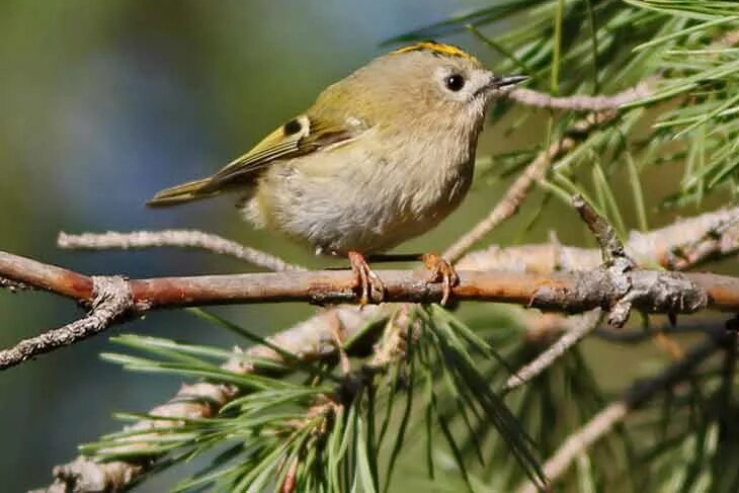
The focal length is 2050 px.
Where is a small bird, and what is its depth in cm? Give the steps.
Pixel: (367, 158)
Edge pixels: (151, 204), (524, 77)
Apparent size = sqrt((524 - 151)^2 + (204 - 77)^2) = 394 px
True size ≈ 8.6 cm
Depth = focal length * true size / apparent size = 2050 * 8.6 / 394 = 44.7 cm
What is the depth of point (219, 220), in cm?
58.9
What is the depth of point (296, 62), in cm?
59.2
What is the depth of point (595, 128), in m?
0.36
